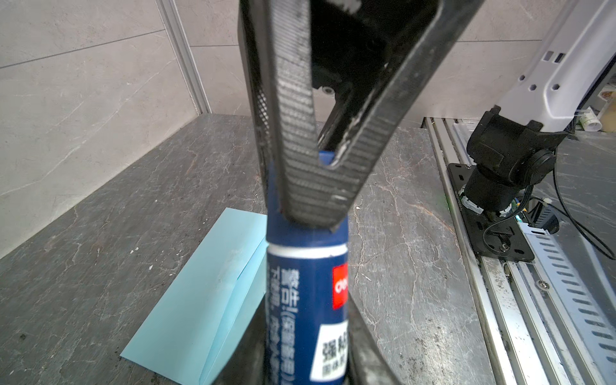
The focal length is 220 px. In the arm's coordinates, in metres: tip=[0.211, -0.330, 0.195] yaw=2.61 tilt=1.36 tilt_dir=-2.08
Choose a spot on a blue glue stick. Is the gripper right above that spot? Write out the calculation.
Blue glue stick: pixel (306, 293)
Spot straight below the gripper: (306, 306)
Offset right in the image ≈ 0.005 m
Offset up in the image ≈ -0.014 m, after correcting for the viewing angle (in raw pixels, the point is above the landing spot)
Image right, in the arm's axes = (cos(yaw), sin(yaw)) = (cos(2.61), sin(2.61)) = (-0.862, 0.507)
Image up, in the arm's axes = (-sin(yaw), cos(yaw)) = (-0.507, -0.862)
Move = offset right · image right + offset up · image up = 0.005 · (-0.862, 0.507) + (-0.014) · (-0.507, -0.862) = (0.003, 0.015) m
Target = tip + move = (0.211, -0.330) + (0.003, 0.015) = (0.214, -0.315) m
Distance to move = √(0.003² + 0.015²) = 0.015 m
Lined up (within 0.02 m)? 0.015 < 0.02, so yes
